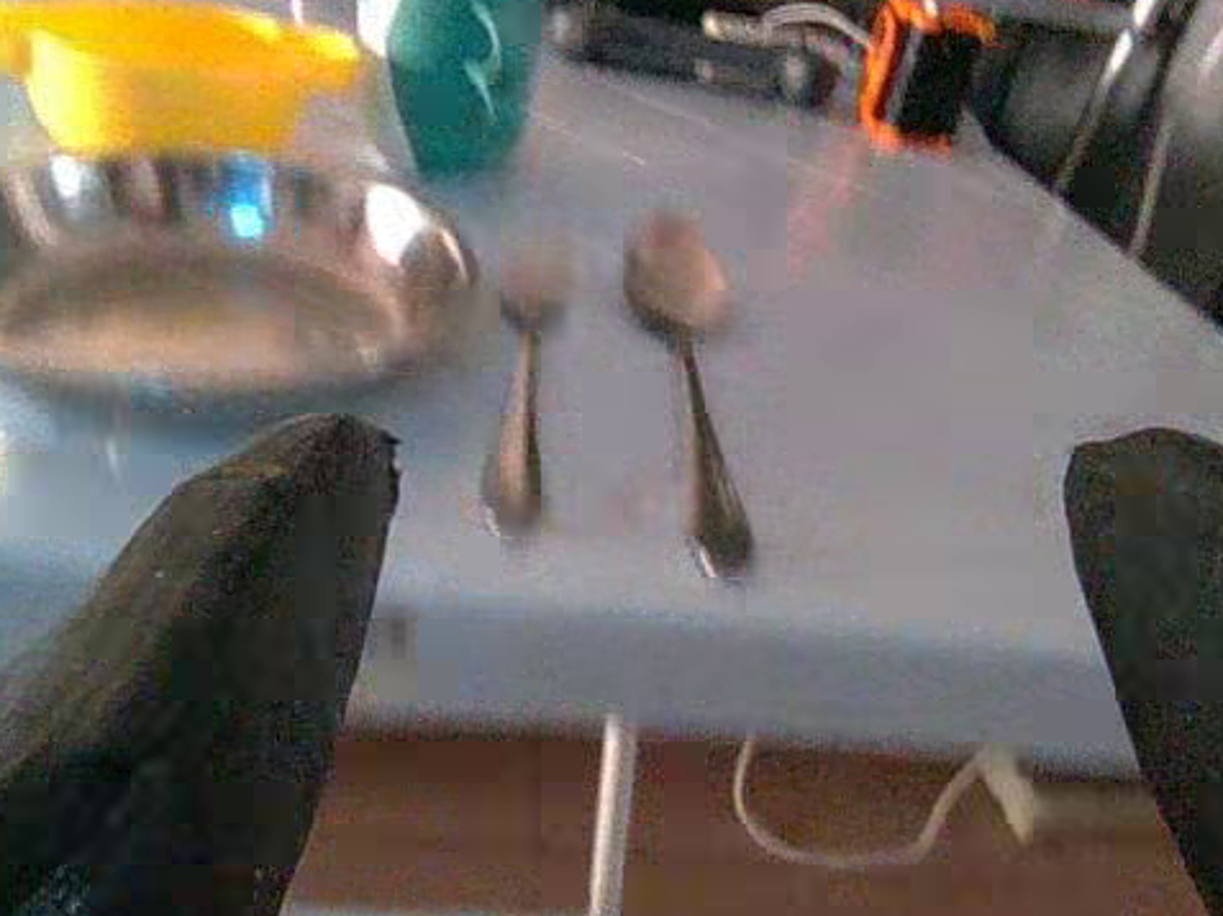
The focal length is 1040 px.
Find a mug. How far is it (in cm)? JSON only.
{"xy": [449, 14], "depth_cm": 41.9}
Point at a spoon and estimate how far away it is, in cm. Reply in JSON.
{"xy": [678, 286], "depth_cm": 38.0}
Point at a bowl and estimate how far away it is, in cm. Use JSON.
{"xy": [170, 278], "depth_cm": 33.3}
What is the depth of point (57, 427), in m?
0.26
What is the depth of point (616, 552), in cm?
24.9
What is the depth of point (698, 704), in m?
0.25
